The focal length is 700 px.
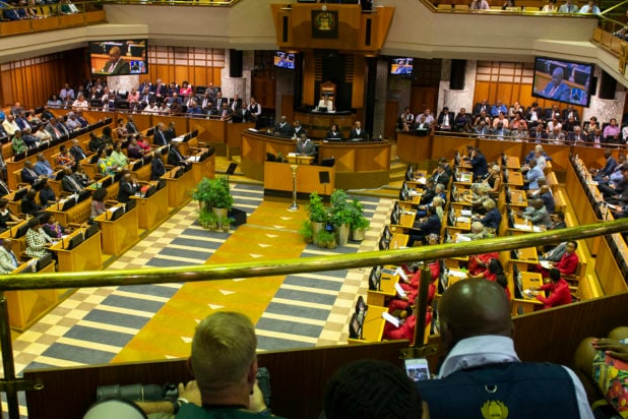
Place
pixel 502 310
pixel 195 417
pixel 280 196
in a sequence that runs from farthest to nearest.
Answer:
pixel 280 196
pixel 502 310
pixel 195 417

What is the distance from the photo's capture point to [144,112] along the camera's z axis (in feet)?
63.7

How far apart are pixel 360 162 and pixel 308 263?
14.5 metres

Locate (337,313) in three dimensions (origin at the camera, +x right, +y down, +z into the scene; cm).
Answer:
(33, 149, 1006)

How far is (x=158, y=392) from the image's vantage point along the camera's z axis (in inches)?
81.9

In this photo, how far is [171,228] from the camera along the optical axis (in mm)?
13625

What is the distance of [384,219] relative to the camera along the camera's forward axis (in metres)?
14.8

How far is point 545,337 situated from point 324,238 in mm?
10012

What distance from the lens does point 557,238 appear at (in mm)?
2453

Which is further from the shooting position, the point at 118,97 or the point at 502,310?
the point at 118,97

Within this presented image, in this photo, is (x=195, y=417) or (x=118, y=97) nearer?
(x=195, y=417)

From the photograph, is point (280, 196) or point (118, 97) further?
point (118, 97)

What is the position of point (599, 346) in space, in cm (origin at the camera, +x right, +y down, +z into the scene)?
(102, 49, 262)

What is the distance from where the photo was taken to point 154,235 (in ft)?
43.3

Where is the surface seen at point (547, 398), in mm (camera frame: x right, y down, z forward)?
(581, 472, 1809)

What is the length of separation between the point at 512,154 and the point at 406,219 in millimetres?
6624

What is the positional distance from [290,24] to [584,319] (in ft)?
55.0

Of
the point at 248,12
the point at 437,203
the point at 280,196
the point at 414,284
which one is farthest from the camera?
the point at 248,12

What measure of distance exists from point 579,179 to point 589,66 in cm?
374

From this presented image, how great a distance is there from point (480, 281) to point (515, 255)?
320 inches

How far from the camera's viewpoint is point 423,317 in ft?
7.67

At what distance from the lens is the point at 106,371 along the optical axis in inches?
83.8

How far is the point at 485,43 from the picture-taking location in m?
18.9
